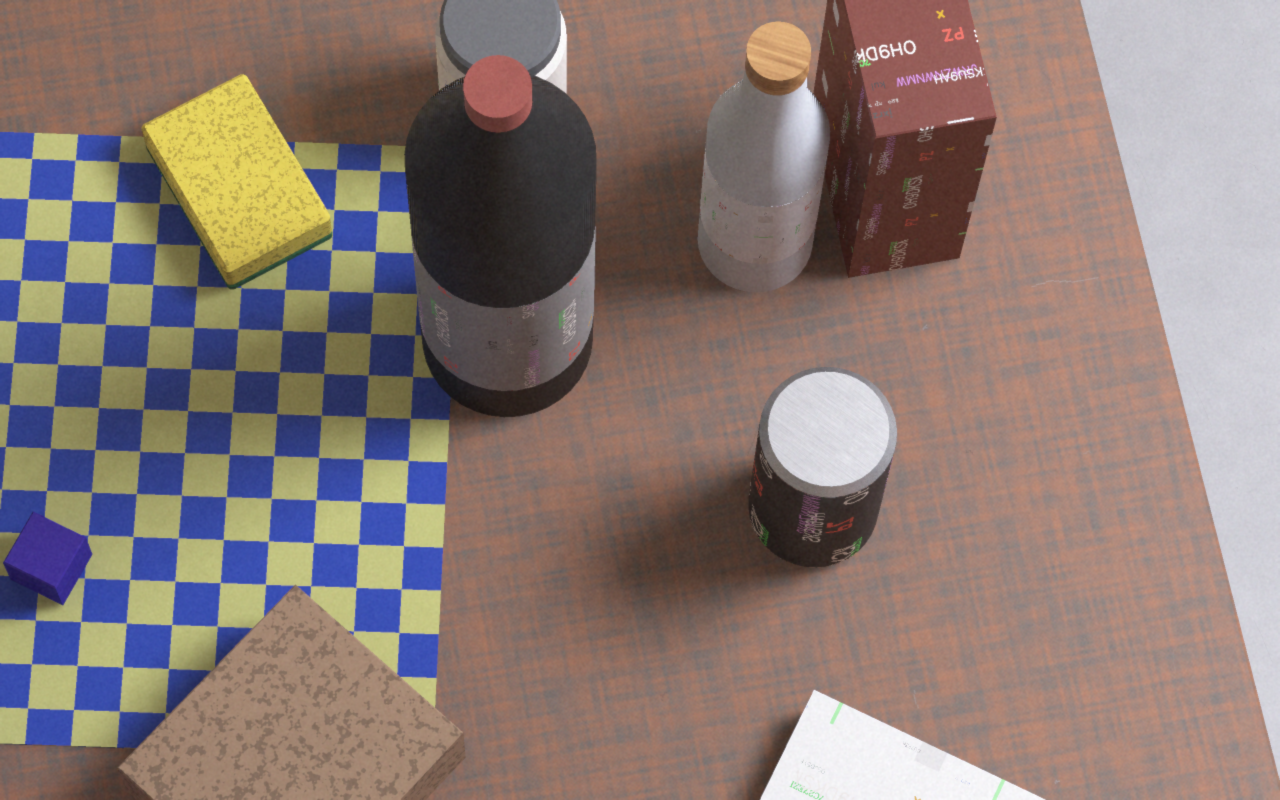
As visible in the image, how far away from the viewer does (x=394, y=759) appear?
1.830m

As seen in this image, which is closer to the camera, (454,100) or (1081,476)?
(454,100)

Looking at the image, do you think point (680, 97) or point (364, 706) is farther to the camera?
point (680, 97)

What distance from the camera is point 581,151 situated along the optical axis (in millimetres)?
1726

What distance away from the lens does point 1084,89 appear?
79.23 inches

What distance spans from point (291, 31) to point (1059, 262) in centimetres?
42.3

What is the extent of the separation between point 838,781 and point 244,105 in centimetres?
46.7

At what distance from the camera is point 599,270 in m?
1.973

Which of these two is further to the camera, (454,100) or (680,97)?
(680,97)

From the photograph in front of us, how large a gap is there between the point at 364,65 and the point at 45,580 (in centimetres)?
33.1

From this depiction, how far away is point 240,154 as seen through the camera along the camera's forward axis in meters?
1.959

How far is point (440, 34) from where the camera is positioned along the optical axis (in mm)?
1905

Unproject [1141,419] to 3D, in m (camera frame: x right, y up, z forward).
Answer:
(0.257, -0.010, 1.951)

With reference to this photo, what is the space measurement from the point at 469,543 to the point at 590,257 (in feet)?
0.608

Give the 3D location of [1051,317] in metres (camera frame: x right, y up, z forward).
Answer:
(0.213, 0.043, 1.969)

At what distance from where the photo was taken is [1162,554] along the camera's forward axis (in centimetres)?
192.6

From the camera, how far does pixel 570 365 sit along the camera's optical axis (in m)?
1.912
